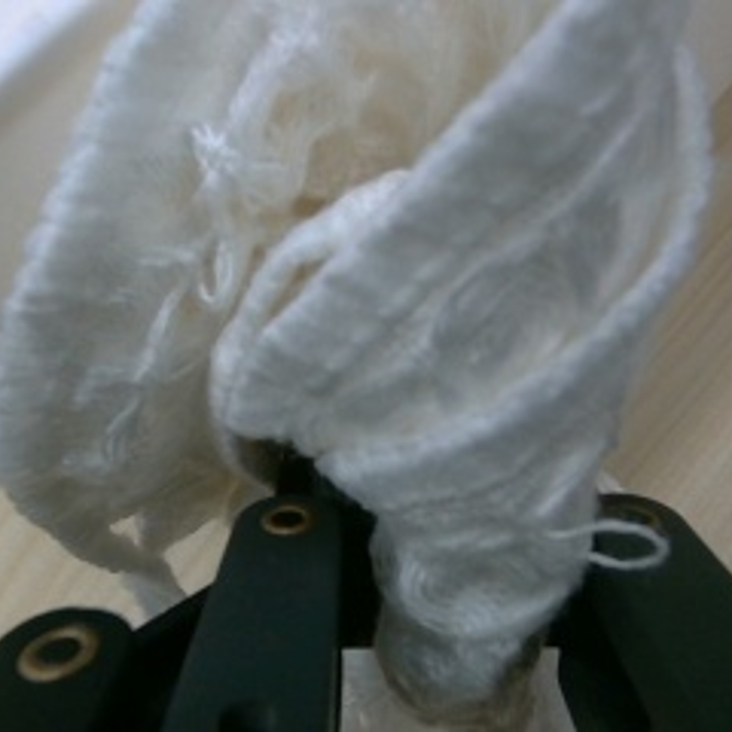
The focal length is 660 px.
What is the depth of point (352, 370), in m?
0.064
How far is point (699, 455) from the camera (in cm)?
16.8
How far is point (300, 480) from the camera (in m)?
0.085
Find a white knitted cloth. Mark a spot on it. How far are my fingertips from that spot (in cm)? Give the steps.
Where the fingertips would meet: pixel (422, 410), depth ≈ 11.4 cm
White knitted cloth: pixel (358, 260), depth ≈ 5.8 cm
Forward = object depth - fingertip depth = 5.8 - 11.4 = -5.6 cm
Right of the fingertips ≈ -1.0 cm
Down from the fingertips ≈ -1.7 cm
Straight-line distance = sqrt(forward^2 + right^2 + down^2) = sqrt((-5.6)^2 + (-1.0)^2 + (-1.7)^2) = 5.9 cm
